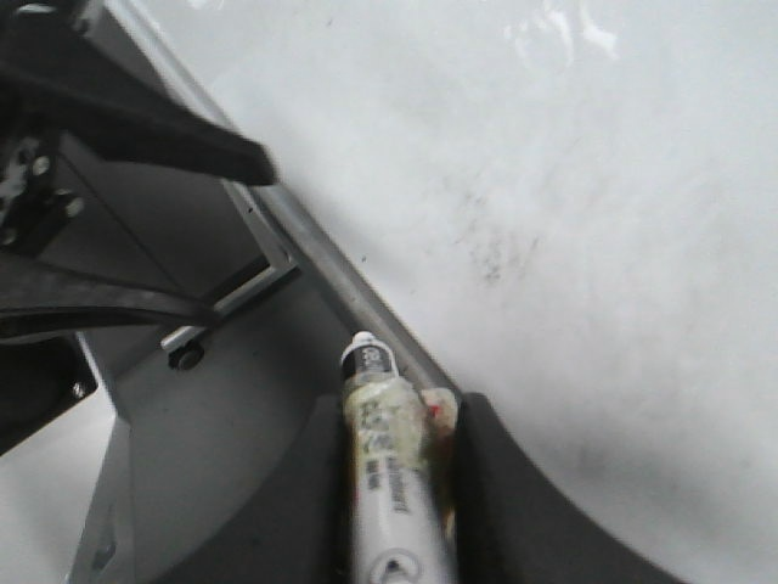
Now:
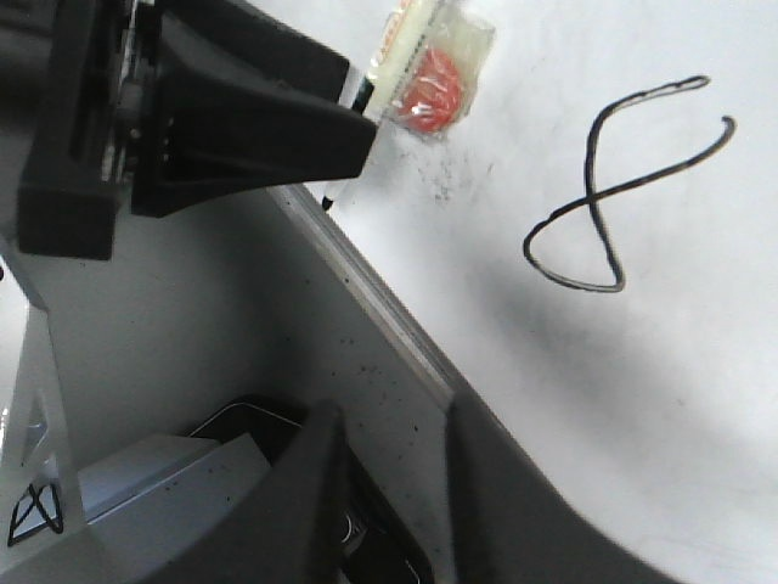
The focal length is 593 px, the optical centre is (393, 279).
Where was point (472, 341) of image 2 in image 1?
[531, 421]
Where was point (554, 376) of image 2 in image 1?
[620, 451]
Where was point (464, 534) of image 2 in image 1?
on the gripper
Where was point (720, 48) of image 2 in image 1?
[733, 106]
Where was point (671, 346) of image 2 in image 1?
[736, 402]
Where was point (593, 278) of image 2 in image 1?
[646, 338]
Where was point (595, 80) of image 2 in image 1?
[623, 151]
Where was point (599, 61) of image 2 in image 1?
[625, 133]
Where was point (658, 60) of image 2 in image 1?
[678, 124]
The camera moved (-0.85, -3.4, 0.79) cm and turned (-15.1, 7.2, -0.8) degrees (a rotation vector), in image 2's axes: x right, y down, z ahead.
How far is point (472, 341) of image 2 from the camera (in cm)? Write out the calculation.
Same point in image 1: (531, 421)
Lens distortion: small
With the camera's turn undone = (531, 421) rotated by (15.1, -7.2, 0.8) degrees = (450, 262)
Parallax in y = 262 - 341 = -79 px
Pixels from centre = 262 - 279 = -17 px
Depth = (focal length * move down - pixels from centre * move ahead) / parallax = (593 * (-3.4) - (-17) * 0.79) / (-79) = (-2016.2 - (-13.43)) / (-79) = -2002.77 / (-79) = 25.4 cm
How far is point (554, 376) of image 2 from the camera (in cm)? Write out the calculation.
Same point in image 1: (620, 451)
Lens distortion: small
With the camera's turn undone = (620, 451) rotated by (15.1, -7.2, 0.8) degrees = (530, 289)
Parallax in y = 289 - 376 = -87 px
Pixels from centre = 289 - 279 = 10 px
Depth = (focal length * move down - pixels from centre * move ahead) / parallax = (593 * (-3.4) - 10 * 0.79) / (-87) = (-2016.2 - 7.9) / (-87) = -2024.1 / (-87) = 23.3 cm
